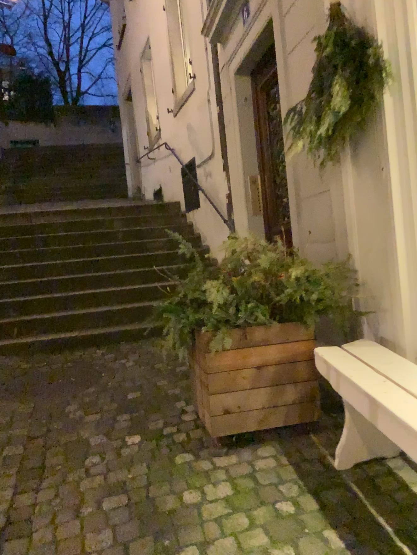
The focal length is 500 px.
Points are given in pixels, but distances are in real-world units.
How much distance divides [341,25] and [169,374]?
7.87ft

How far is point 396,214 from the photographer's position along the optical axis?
2.02 meters

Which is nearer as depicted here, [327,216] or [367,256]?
[367,256]

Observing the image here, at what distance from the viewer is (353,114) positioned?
2.06 metres

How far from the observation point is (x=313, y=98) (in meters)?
2.08

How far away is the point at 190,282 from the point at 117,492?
38.5 inches

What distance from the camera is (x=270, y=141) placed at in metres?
3.77

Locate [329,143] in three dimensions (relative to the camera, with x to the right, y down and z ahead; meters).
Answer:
(0.52, -0.58, 2.16)

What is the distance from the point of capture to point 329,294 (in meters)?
2.29

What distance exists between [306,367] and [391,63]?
135 centimetres

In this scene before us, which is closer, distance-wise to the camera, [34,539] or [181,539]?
[181,539]

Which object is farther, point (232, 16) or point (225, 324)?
point (232, 16)

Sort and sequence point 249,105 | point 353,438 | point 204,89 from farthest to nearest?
1. point 204,89
2. point 249,105
3. point 353,438

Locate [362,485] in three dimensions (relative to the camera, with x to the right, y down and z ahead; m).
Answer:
(0.58, 0.78, 1.92)

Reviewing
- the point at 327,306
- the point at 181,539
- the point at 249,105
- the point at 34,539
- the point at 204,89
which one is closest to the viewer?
the point at 181,539

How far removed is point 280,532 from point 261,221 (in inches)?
105

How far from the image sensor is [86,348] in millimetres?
4435

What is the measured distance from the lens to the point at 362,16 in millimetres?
2032

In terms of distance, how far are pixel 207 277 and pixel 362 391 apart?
101 centimetres

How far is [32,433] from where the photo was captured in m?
2.77

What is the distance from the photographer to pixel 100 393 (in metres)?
3.28

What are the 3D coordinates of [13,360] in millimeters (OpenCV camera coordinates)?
(-1600, 680, 4141)

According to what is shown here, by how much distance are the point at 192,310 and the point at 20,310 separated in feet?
10.2
